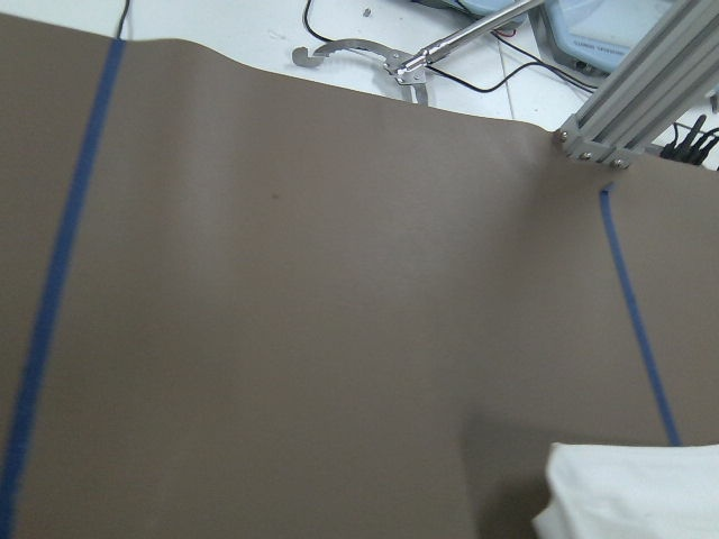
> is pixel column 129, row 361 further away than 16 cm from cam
yes
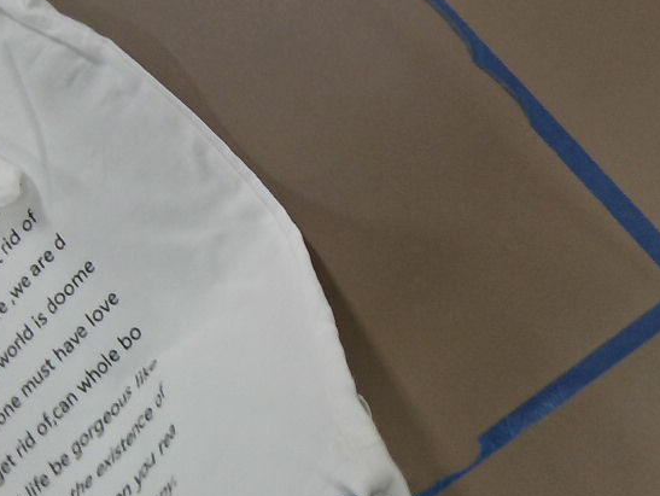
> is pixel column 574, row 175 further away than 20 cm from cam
yes
